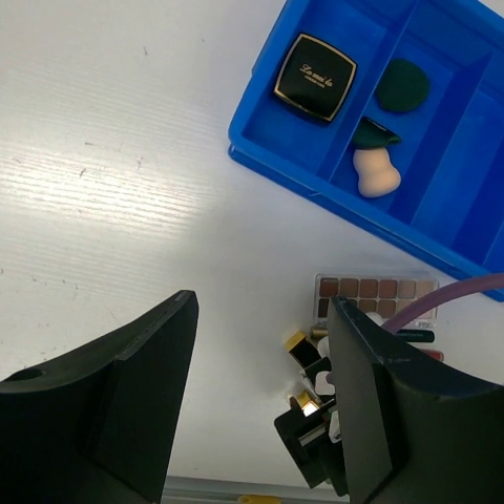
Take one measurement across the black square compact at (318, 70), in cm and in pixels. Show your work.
Physical span ≈ 6.4 cm
Opposite edges: (299, 108), (331, 45)
Span in the image = √((331 − 299)² + (108 − 45)²) = 71 px
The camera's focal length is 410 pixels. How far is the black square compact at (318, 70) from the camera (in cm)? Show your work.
Distance from the camera = focal length × physical span / span in the image = 410 × 6.4 / 71 = 37.0 cm
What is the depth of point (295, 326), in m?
0.408
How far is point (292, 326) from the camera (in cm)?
40.8
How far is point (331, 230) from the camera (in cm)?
40.7
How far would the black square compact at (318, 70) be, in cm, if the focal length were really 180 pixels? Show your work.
Distance from the camera = focal length × physical span / span in the image = 180 × 6.4 / 71 = 16.2 cm
